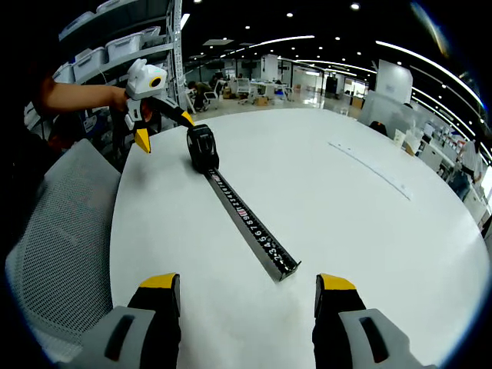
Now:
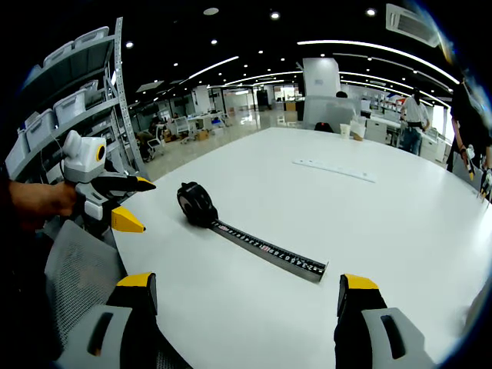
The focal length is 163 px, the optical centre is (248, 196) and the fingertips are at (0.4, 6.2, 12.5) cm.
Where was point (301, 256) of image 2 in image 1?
[275, 238]
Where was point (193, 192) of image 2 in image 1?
[198, 132]
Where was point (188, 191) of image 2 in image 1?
[195, 130]
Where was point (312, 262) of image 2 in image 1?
[283, 252]
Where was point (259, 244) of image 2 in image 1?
[238, 206]
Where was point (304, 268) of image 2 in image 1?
[269, 255]
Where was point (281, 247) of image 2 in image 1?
[259, 219]
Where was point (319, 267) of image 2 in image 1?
[288, 262]
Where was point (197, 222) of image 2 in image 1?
[196, 166]
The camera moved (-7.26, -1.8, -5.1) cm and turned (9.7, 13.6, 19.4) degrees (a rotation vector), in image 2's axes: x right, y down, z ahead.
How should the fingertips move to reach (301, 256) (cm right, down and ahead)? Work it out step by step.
Match in image 1: (275, 238)
Lens distortion: too large to triangulate
Depth by eye ≈ 22.9 cm
Right of the camera ≈ 8.2 cm
Down from the camera ≈ 9.2 cm
Offset = (right, down, depth) − fingertips = (8.2, 9.2, 22.9) − (0.4, 6.2, 12.5) = (7.8, 3.0, 10.4) cm
Would closing now pinch that exact spot? no
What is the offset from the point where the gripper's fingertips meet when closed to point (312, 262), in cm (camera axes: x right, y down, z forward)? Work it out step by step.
Match in image 1: (283, 252)
Lens distortion: too large to triangulate
Depth by eye ≈ 21.5 cm
Right of the camera ≈ 9.6 cm
Down from the camera ≈ 9.8 cm
Offset = (right, down, depth) − fingertips = (9.6, 9.8, 21.5) − (0.4, 6.2, 12.5) = (9.2, 3.6, 9.0) cm
Would closing now pinch that exact spot? no
